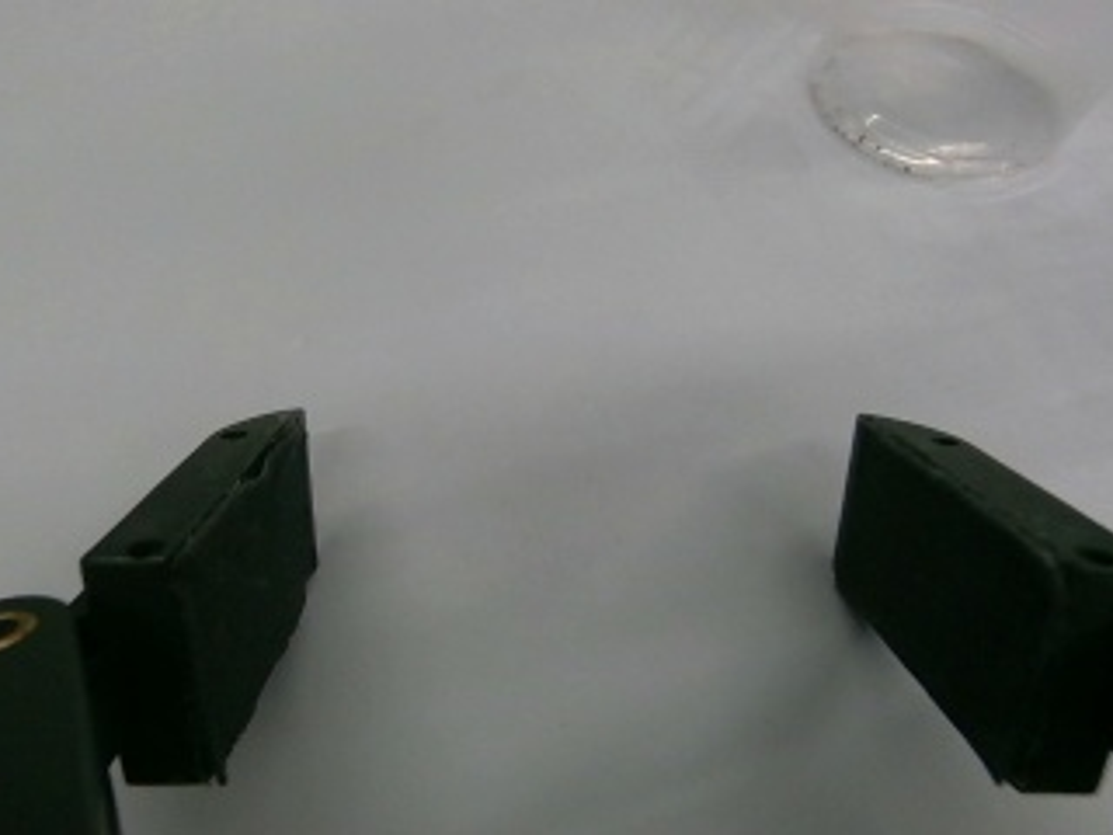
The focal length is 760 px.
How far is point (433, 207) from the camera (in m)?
0.14
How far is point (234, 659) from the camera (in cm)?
7.0
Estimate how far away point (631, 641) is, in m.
0.10
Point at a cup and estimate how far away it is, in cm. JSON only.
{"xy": [940, 102], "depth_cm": 15.4}
